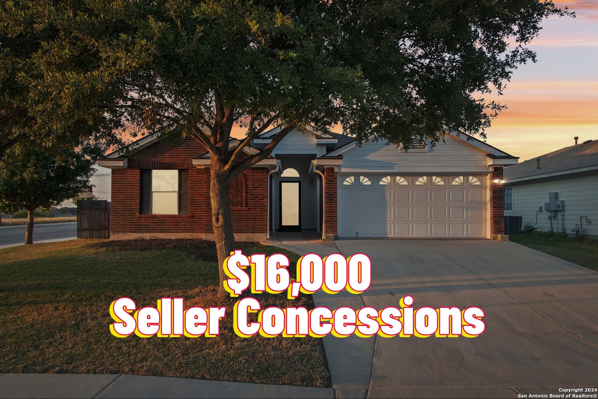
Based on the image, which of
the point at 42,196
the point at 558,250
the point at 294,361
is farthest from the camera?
the point at 42,196

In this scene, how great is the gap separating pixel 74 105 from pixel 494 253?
10.6 m

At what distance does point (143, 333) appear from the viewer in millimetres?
5922

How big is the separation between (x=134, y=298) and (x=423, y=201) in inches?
404

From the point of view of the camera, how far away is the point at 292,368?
15.6 ft

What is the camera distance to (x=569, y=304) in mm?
7297

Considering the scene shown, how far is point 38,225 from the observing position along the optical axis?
36625mm

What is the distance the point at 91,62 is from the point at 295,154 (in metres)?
10.7

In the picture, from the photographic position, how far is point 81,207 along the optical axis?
1767 cm

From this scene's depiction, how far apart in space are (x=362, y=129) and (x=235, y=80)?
359cm

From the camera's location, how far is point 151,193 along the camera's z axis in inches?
601

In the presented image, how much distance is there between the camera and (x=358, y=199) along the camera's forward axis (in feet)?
48.3

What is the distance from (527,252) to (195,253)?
30.7 ft

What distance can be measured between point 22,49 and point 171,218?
28.3 feet

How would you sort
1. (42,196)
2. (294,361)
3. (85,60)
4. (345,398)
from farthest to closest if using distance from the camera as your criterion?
(42,196), (85,60), (294,361), (345,398)

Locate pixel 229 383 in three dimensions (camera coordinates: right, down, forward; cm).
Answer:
(-71, 188, 438)

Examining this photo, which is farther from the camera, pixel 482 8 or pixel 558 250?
pixel 558 250

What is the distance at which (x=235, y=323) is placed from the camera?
6.13 metres

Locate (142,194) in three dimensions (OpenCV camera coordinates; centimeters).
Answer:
(-557, -16, 1526)

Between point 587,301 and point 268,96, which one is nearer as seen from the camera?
point 268,96

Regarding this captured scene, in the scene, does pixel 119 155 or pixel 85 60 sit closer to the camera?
pixel 85 60

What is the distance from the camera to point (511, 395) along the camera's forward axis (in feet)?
13.8

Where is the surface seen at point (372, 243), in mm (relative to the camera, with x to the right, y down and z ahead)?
(2279, 1362, 13266)
